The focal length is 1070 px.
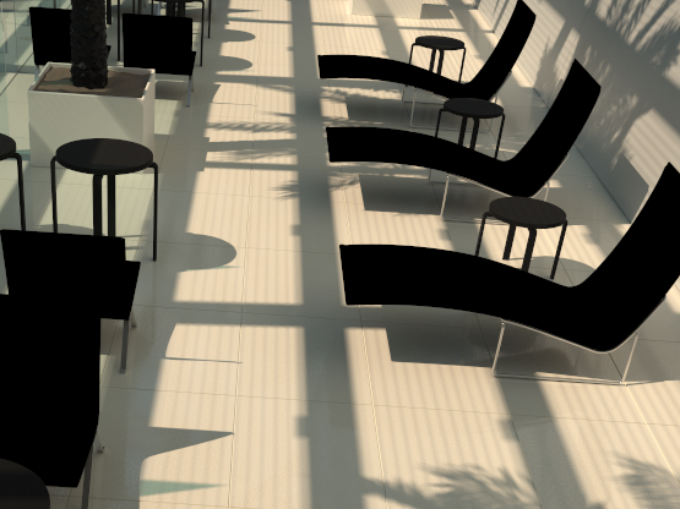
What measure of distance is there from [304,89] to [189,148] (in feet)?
8.53

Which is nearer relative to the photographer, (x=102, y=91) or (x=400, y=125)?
(x=102, y=91)

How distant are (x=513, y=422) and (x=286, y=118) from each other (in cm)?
601

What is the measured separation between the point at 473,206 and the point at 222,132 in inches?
109

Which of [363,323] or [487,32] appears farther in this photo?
[487,32]

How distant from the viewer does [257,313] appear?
740cm

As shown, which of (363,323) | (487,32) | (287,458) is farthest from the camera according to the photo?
(487,32)

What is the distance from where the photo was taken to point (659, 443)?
636cm

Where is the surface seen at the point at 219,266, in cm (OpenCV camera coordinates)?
(-89, 8, 807)

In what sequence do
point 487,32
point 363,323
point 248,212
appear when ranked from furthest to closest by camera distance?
point 487,32 → point 248,212 → point 363,323

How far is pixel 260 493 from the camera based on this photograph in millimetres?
5440

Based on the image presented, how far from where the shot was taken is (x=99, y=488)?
5316 millimetres

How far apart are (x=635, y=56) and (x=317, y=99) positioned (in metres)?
3.33

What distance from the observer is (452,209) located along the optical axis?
9626 mm

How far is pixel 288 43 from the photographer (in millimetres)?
14732

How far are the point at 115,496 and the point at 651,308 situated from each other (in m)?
3.47

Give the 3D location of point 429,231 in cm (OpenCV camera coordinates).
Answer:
(72, -16, 910)

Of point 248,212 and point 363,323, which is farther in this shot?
point 248,212

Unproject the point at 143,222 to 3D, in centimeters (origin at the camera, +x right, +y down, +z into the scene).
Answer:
(-157, -26, 871)

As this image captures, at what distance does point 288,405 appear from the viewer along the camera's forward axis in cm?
630

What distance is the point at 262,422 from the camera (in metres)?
6.09

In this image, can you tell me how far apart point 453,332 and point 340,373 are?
1.06 metres

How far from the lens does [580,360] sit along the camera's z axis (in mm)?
7238
